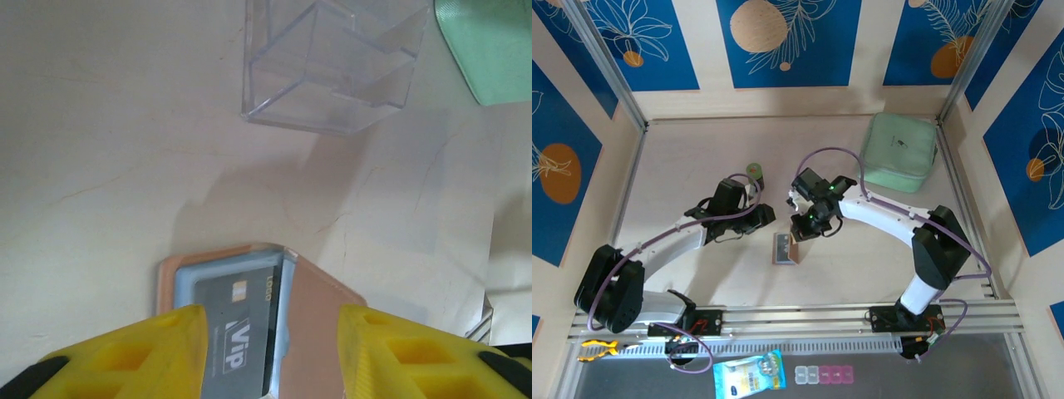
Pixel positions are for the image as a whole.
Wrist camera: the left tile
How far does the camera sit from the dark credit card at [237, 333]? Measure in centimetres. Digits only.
16.6
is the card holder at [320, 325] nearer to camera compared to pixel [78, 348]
no
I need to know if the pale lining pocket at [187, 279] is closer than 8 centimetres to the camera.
no
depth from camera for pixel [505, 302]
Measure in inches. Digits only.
24.4
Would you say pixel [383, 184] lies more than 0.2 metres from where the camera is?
yes
